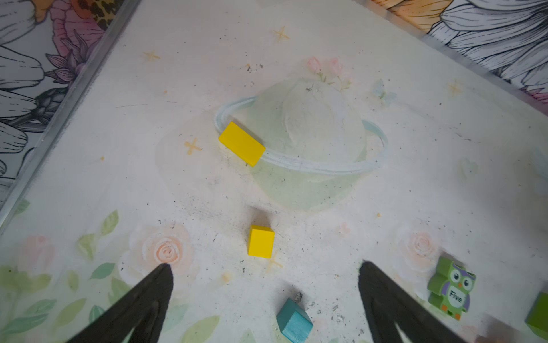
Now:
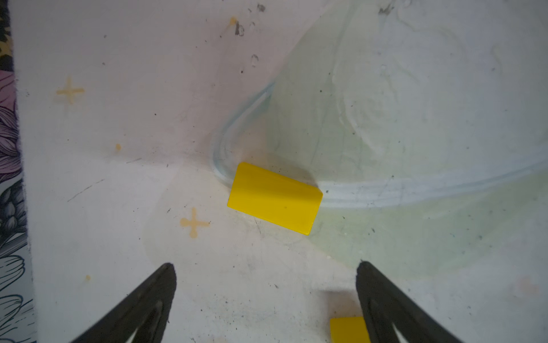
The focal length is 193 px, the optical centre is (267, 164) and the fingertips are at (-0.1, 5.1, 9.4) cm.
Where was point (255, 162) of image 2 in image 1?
[238, 125]
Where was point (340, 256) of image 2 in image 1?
[265, 189]
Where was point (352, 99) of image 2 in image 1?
[288, 116]
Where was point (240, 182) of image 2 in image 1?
[229, 130]
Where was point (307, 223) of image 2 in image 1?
[255, 160]
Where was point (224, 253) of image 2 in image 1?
[203, 169]
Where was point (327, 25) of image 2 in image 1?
[286, 84]
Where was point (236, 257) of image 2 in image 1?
[209, 173]
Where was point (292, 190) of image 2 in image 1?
[253, 141]
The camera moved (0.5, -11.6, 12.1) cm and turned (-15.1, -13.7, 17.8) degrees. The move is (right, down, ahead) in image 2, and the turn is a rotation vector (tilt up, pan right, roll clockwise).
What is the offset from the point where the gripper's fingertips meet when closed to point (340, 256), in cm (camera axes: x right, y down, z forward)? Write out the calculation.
Same point in image 1: (265, 189)
Lens distortion: small
With the camera's turn undone = (265, 189) rotated by (15.1, 13.7, -17.8) degrees = (311, 130)
Shift in y = 130 - 256 = -126 px
Pixels from centre = 130 - 164 = -34 px
Depth = (focal length · move down - pixels from centre · move ahead) / shift = (193 · (-11.6) - (-34) · 12.1) / (-126) = (-2238.8 - (-411.4)) / (-126) = -1827.4 / (-126) = 14.5 cm
Right of the camera ≈ 5.5 cm
Down from the camera ≈ 6.5 cm
From the fingertips = (right, down, depth) - fingertips = (5.5, 6.5, 14.5) - (-0.1, 5.1, 9.4) = (5.6, 1.4, 5.1) cm
Between the fingers? no
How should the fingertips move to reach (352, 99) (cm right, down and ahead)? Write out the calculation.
Same point in image 1: (288, 116)
Lens distortion: small
With the camera's turn undone = (288, 116) rotated by (15.1, 13.7, -17.8) degrees = (314, 40)
Shift in y = 40 - 99 = -59 px
Pixels from centre = 40 - 164 = -124 px
Depth = (focal length · move down - pixels from centre · move ahead) / shift = (193 · (-11.6) - (-124) · 12.1) / (-59) = (-2238.8 - (-1500.4)) / (-59) = -738.4 / (-59) = 12.5 cm
Right of the camera ≈ 5.5 cm
Down from the camera ≈ -3.9 cm
From the fingertips = (right, down, depth) - fingertips = (5.5, -3.9, 12.5) - (-0.1, 5.1, 9.4) = (5.6, -9.0, 3.1) cm
Between the fingers? no
